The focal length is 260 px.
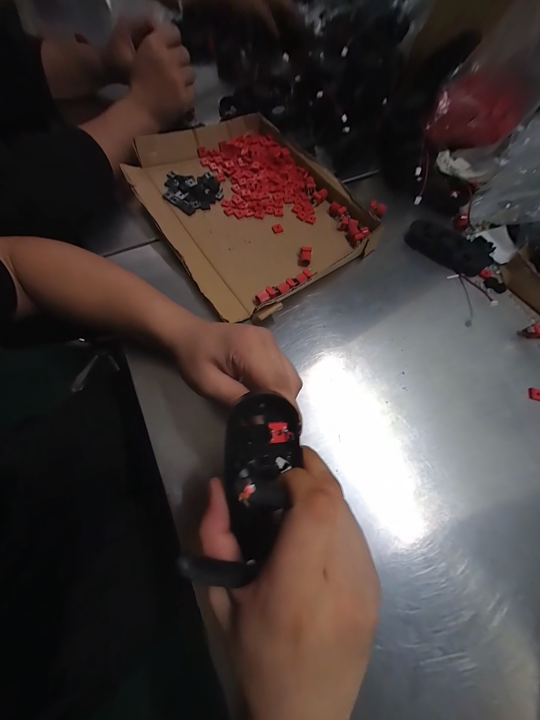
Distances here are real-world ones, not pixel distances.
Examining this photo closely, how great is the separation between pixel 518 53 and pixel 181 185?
0.49 m

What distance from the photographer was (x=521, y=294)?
0.35 metres

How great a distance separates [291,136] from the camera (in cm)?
44.1

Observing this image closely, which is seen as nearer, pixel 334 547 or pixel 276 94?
pixel 334 547

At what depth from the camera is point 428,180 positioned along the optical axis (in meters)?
0.42

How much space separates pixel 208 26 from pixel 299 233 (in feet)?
1.72

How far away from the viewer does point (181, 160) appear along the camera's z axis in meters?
0.43

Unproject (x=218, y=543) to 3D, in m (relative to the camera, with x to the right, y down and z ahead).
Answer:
(-0.029, 0.106, 0.149)

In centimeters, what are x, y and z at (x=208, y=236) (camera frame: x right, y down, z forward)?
(-8.7, -17.3, 36.4)

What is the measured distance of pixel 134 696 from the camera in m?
0.28

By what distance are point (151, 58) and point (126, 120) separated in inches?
3.41

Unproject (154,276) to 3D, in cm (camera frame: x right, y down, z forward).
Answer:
(-16.1, -11.7, 36.1)

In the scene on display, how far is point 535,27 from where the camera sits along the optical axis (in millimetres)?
329

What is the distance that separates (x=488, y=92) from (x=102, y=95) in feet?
2.24

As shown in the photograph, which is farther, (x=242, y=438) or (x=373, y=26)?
(x=373, y=26)

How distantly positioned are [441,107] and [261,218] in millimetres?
345

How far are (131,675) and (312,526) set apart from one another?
38.5 cm

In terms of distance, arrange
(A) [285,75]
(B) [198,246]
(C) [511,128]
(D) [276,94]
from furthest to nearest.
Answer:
(A) [285,75], (D) [276,94], (C) [511,128], (B) [198,246]

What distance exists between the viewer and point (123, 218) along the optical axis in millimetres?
412

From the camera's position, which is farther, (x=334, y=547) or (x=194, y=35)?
(x=194, y=35)

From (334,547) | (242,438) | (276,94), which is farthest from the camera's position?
(276,94)

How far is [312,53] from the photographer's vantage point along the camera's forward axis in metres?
0.48

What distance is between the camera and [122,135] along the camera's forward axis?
40.6cm
